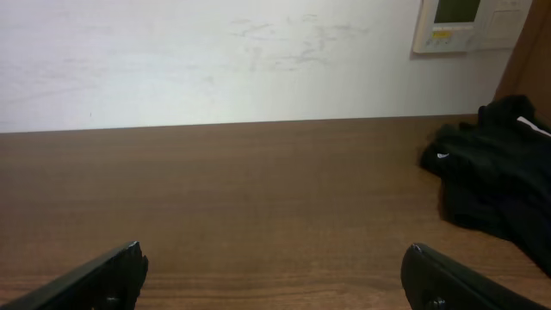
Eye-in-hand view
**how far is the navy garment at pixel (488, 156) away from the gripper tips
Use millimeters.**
445

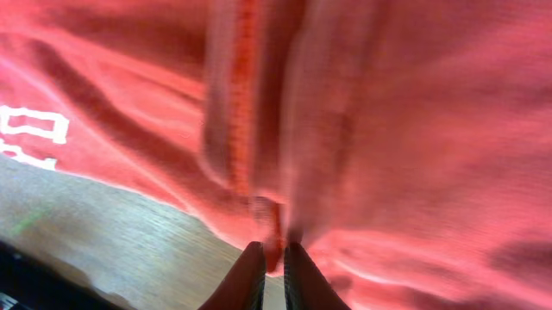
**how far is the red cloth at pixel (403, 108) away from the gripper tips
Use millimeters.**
62

